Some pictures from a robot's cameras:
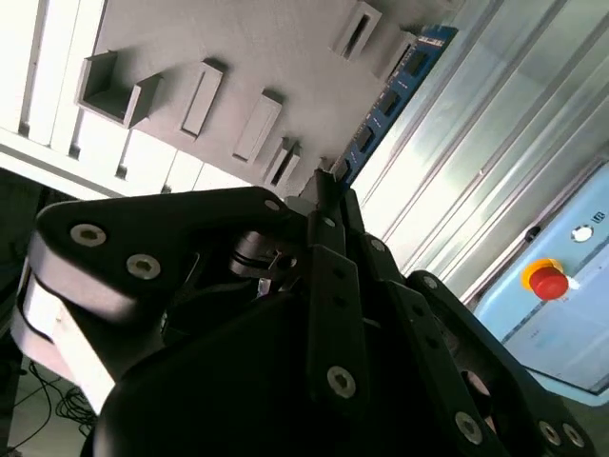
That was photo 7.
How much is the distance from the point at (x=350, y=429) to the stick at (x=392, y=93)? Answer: 128 mm
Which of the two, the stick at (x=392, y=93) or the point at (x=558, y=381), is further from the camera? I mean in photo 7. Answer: the point at (x=558, y=381)
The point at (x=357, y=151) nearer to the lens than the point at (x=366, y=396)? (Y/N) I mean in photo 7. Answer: N
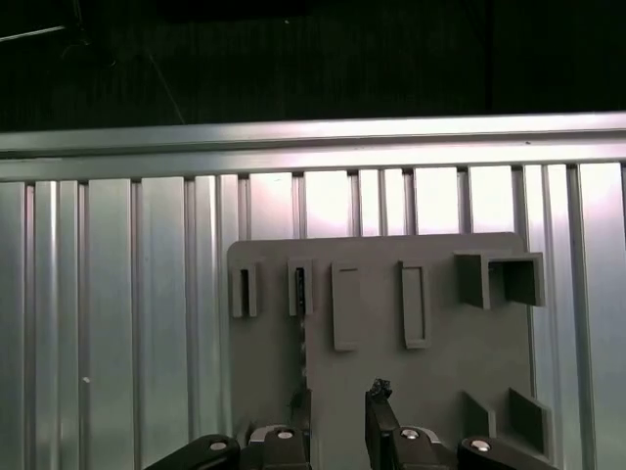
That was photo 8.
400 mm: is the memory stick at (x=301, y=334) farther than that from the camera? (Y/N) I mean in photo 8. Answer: N
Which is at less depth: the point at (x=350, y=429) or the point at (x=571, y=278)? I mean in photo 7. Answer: the point at (x=350, y=429)
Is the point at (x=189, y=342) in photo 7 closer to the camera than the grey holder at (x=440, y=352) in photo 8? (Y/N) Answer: Y
